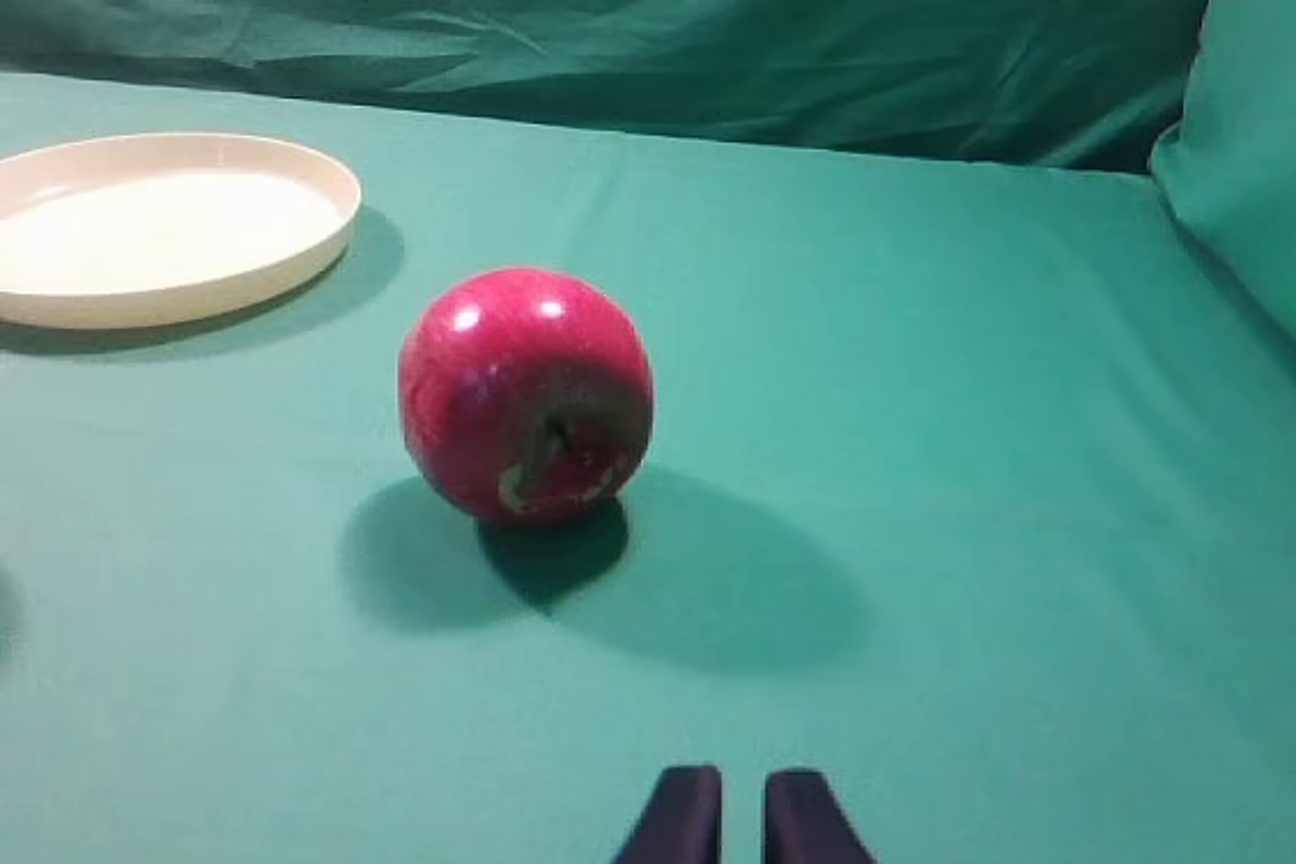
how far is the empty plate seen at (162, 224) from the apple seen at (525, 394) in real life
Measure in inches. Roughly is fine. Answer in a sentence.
The actual distance between the apple seen at (525, 394) and the empty plate seen at (162, 224) is close to 12 in.
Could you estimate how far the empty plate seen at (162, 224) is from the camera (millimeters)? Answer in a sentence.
The empty plate seen at (162, 224) has a depth from the camera of 537 mm.
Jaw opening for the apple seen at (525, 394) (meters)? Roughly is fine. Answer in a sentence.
The estimated width of the apple seen at (525, 394) is 0.08 m.
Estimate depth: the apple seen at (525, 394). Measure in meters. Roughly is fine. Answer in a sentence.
Measured from the camera, the apple seen at (525, 394) is 0.33 m away.
